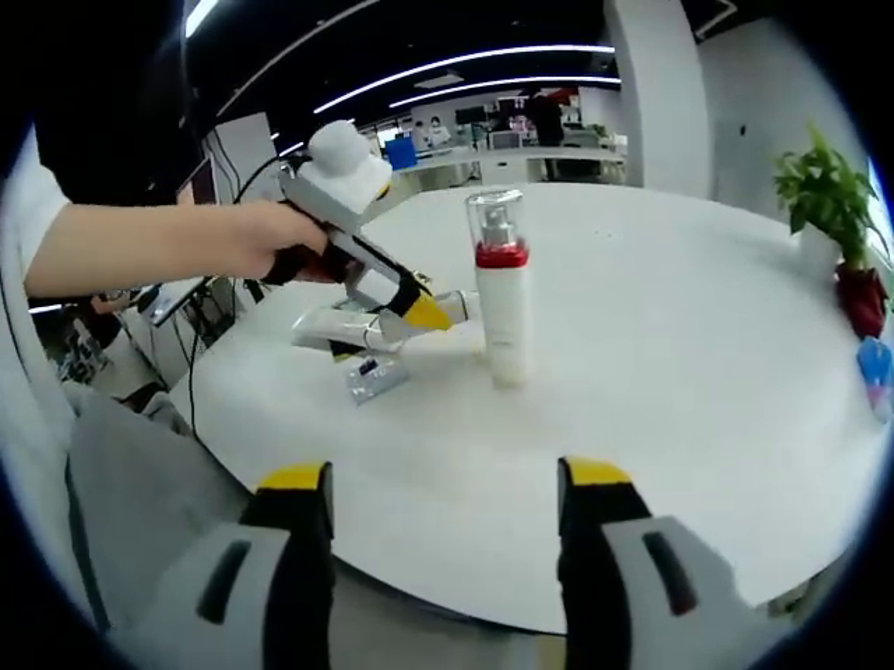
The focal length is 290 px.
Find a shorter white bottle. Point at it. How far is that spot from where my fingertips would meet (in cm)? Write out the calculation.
Where the fingertips would meet: pixel (468, 452), depth ≈ 12.8 cm
Shorter white bottle: pixel (495, 210), depth ≈ 18.0 cm
Forward = object depth - fingertip depth = 18.0 - 12.8 = 5.2 cm
Right of the fingertips ≈ 2.2 cm
Down from the fingertips ≈ -13.7 cm
Straight-line distance = √(forward² + right² + down²) = √(5.2² + 2.2² + (-13.7)²) = 14.8 cm
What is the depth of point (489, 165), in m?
2.061
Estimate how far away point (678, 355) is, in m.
0.238
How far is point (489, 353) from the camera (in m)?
0.254
